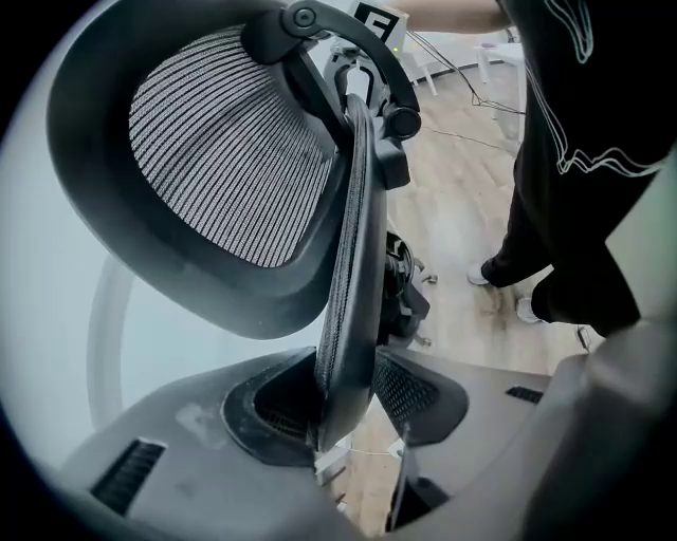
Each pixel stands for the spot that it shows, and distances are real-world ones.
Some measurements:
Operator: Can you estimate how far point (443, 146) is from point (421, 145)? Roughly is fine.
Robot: Approx. 26 cm.
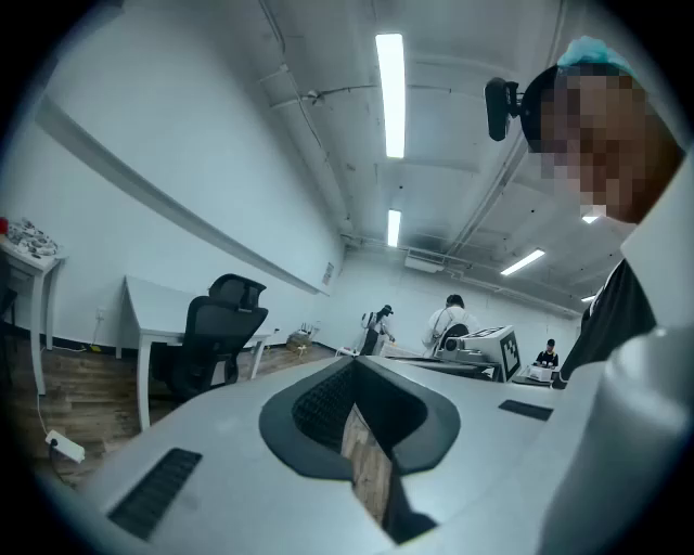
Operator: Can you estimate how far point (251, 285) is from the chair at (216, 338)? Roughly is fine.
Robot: Approx. 36 cm.
